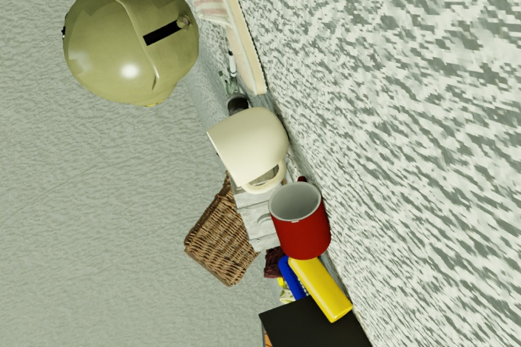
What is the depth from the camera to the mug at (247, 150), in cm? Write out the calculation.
Opposite edges: (232, 114), (273, 188)
Real size across the line of sight ≈ 12.1 cm
Size in pixels = sqrt((273 - 232)^2 + (188 - 114)^2) = 85 px
Focal length ≈ 680 px
Depth = focal length * real size / size in pixels = 680 * 12.1 / 85 = 96.8 cm
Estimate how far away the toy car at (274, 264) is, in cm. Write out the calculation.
Opposite edges: (276, 246), (273, 278)
Real size across the line of sight ≈ 6.4 cm
Size in pixels = sqrt((276 - 273)^2 + (278 - 246)^2) = 32 px
Depth = focal length * real size / size in pixels = 680 * 6.4 / 32 = 136.0 cm
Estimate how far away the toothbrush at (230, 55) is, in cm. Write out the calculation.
Opposite edges: (228, 27), (233, 77)
Real size across the line of sight ≈ 8.4 cm
Size in pixels = sqrt((233 - 228)^2 + (77 - 27)^2) = 50 px
Depth = focal length * real size / size in pixels = 680 * 8.4 / 50 = 114.2 cm
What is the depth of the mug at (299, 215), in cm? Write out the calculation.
Opposite edges: (289, 183), (311, 259)
Real size across the line of sight ≈ 10.9 cm
Size in pixels = sqrt((311 - 289)^2 + (259 - 183)^2) = 79 px
Depth = focal length * real size / size in pixels = 680 * 10.9 / 79 = 93.8 cm
